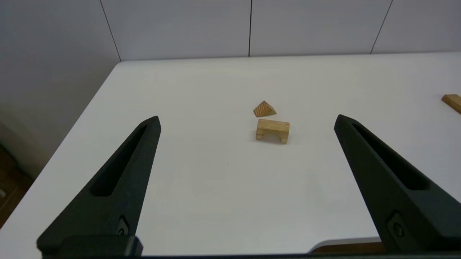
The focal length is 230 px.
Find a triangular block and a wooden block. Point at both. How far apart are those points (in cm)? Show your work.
Triangular block: pixel (263, 110), depth ≈ 50.0 cm
Wooden block: pixel (269, 127), depth ≈ 43.2 cm
Gap across the image ≈ 3.8 cm
Depth gap = 50.0 − 43.2 = 6.8 cm
Straight-line distance = √(gap across the image² + depth gap²) = √(3.8² + 6.8²) = 7.8 cm
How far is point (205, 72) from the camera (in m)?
0.65
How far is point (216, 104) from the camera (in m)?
0.54
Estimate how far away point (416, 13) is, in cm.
67.2
